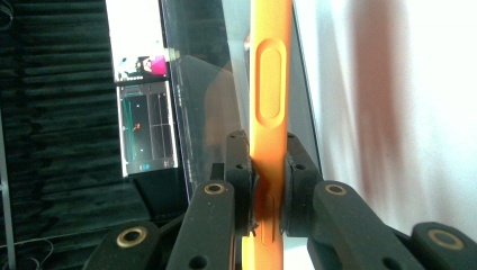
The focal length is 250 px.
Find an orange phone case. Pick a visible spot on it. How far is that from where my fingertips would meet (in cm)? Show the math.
Where the fingertips would meet: at (259, 151), depth ≈ 11.4 cm
Orange phone case: at (262, 246), depth ≈ 8.7 cm
Forward = object depth - fingertip depth = 8.7 - 11.4 = -2.7 cm
Right of the fingertips ≈ -0.1 cm
Down from the fingertips ≈ 3.3 cm
Distance = sqrt(forward^2 + right^2 + down^2) = sqrt((-2.7)^2 + (-0.1)^2 + 3.3^2) = 4.3 cm
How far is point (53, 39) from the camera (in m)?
2.039
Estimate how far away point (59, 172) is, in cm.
195.0
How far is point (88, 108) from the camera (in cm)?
201.9
